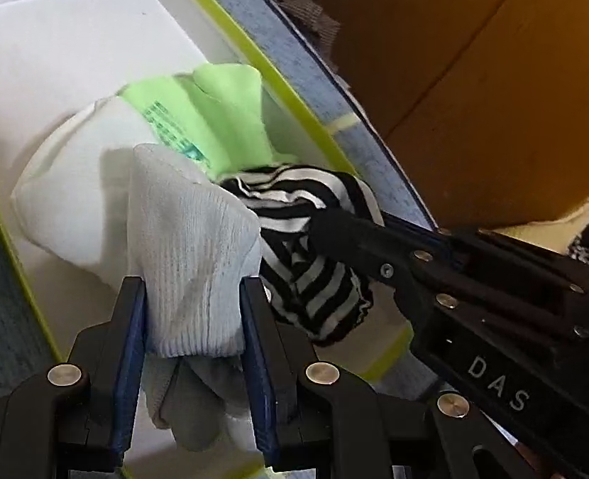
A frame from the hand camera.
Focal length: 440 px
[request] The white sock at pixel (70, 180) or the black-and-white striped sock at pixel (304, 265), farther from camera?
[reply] The black-and-white striped sock.
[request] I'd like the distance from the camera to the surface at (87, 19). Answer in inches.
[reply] About 8.5 inches.
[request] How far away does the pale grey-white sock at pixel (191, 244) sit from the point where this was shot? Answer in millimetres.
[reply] About 112 millimetres.
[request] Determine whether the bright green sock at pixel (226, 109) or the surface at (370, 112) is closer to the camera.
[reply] The bright green sock at pixel (226, 109).
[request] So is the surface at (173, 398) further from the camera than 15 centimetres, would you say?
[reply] No.
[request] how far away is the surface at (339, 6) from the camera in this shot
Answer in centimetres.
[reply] About 94.9 centimetres.
